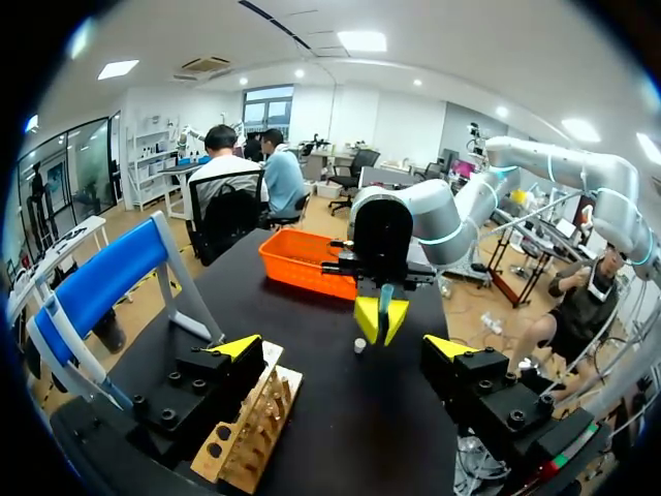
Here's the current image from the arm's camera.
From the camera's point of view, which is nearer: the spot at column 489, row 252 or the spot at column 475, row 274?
The spot at column 475, row 274
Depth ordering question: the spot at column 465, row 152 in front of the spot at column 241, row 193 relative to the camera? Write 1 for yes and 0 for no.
0
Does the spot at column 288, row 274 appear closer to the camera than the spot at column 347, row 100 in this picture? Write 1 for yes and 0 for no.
1
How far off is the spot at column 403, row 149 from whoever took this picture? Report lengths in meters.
4.46 m
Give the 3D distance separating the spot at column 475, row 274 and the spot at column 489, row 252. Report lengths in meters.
1.15 m
